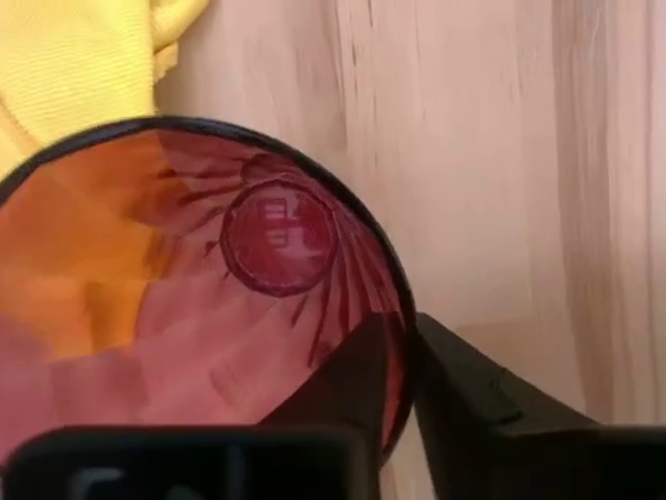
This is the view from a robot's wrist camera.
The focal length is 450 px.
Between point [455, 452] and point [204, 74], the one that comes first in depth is point [455, 452].
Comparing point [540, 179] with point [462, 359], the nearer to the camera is point [462, 359].
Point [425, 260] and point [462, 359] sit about 0.167 m from each other.
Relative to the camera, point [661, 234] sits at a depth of 0.240 m.
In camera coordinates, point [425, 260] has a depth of 0.242 m.
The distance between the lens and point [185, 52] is 0.226 m.
